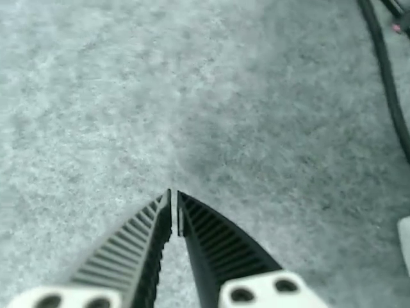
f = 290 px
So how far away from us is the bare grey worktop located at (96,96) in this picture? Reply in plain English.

The scene depth at the bare grey worktop located at (96,96) is 139 millimetres.

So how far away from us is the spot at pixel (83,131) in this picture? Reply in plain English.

The scene depth at the spot at pixel (83,131) is 141 millimetres.

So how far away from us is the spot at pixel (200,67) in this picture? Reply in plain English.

The scene depth at the spot at pixel (200,67) is 130 millimetres.

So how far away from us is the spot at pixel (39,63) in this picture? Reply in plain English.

The scene depth at the spot at pixel (39,63) is 145 millimetres.

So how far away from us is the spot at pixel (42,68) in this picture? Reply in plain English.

The scene depth at the spot at pixel (42,68) is 145 millimetres.

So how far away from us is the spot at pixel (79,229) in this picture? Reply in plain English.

The scene depth at the spot at pixel (79,229) is 143 millimetres.

